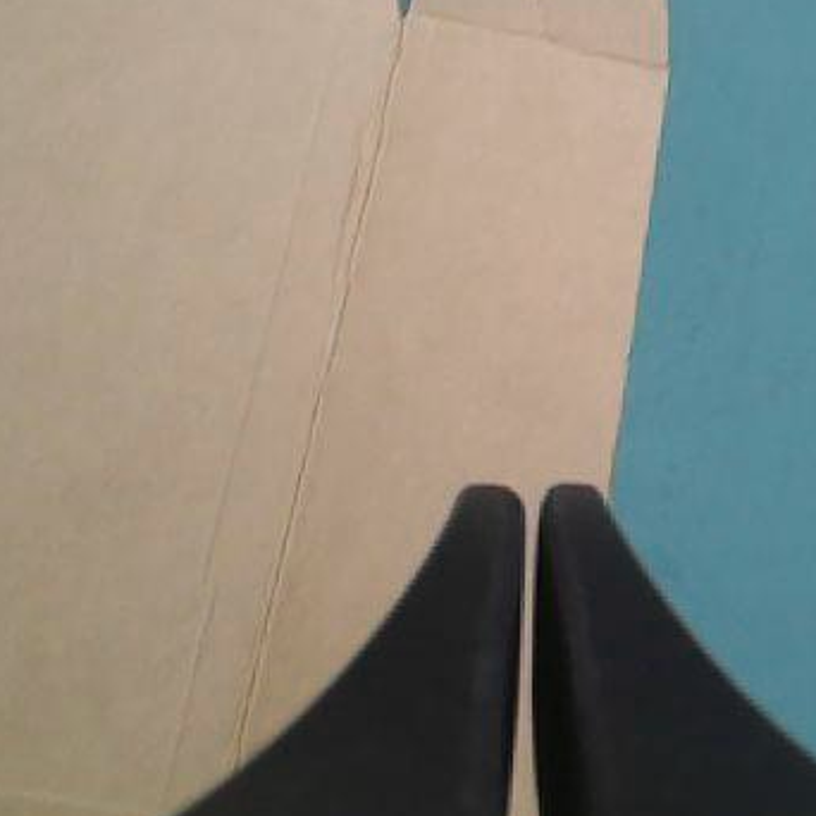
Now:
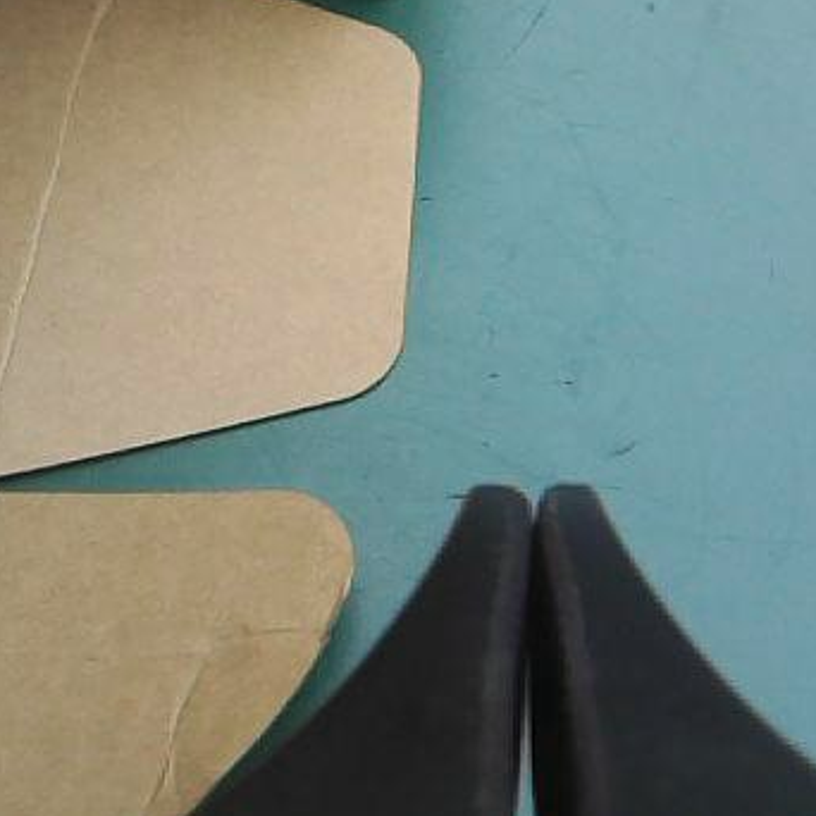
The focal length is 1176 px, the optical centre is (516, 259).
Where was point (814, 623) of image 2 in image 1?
out of view
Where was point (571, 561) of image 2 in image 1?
on the gripper
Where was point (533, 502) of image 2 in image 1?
on the gripper
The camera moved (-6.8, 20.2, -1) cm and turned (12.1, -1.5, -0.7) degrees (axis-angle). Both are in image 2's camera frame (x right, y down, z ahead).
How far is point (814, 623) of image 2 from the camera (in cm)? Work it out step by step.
Same point in image 1: out of view, so can't triangulate
Depth by eye ≈ 28.8 cm
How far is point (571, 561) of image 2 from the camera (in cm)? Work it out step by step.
Same point in image 1: it moves with the camera, so can't triangulate
Depth by eye ≈ 10.0 cm
